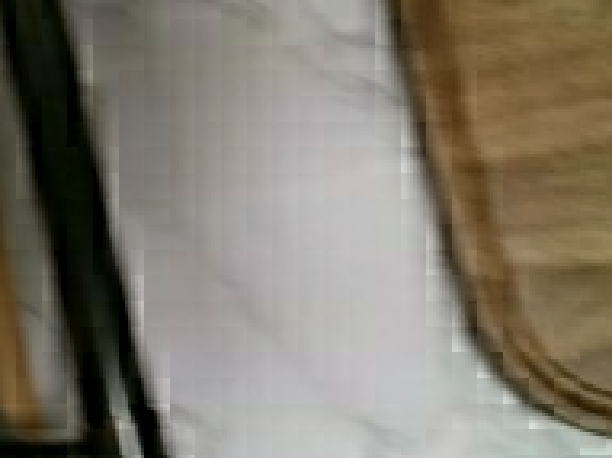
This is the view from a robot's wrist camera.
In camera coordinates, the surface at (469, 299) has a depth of 36.8cm.
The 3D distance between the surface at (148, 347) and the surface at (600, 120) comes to 18.6cm.
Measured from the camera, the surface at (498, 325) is 36.1cm away.
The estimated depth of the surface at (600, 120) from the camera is 37.3cm.
